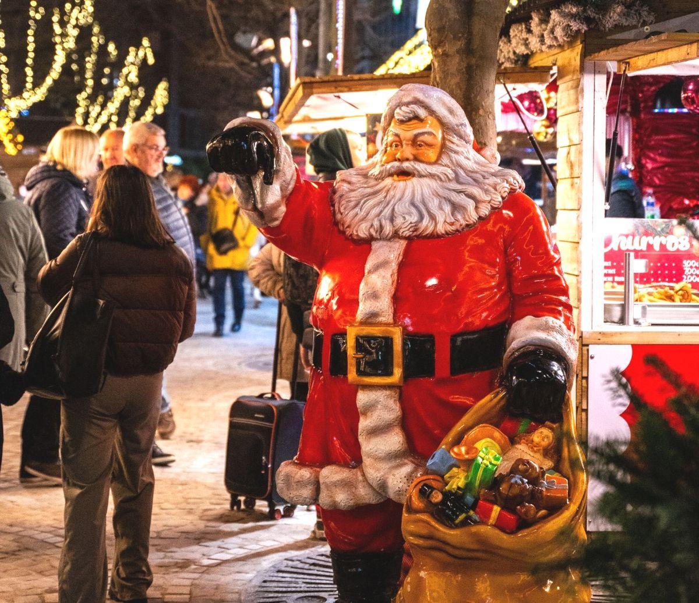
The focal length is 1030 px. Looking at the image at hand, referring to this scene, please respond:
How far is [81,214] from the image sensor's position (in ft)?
23.1

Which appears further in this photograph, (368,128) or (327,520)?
(368,128)

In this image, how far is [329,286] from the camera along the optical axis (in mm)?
3891

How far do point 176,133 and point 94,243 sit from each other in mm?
44341

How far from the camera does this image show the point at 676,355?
5.53 meters

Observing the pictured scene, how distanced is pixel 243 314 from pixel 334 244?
38.7 feet

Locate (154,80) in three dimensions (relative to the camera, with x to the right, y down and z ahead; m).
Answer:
(-8.34, -9.46, 43.97)

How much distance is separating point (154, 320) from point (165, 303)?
0.34 feet

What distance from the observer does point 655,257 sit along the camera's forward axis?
5.85m

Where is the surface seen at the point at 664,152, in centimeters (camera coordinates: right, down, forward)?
(213, -101, 695)

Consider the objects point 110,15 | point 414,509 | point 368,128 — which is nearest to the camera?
point 414,509

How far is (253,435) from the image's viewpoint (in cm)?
588

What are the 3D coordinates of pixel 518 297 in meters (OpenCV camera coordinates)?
(0.63, -0.02, 3.82)

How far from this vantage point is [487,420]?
348cm

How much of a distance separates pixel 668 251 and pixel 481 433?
2.93 metres

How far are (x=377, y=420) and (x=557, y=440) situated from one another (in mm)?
656

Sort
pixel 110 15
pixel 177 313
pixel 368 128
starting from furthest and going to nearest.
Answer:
pixel 110 15 → pixel 368 128 → pixel 177 313

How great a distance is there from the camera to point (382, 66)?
936cm

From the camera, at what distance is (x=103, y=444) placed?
4.30 m

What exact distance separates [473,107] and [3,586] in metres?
3.24

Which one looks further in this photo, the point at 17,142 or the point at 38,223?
the point at 17,142

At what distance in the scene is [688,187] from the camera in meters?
6.99

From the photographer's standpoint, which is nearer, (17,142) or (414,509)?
(414,509)
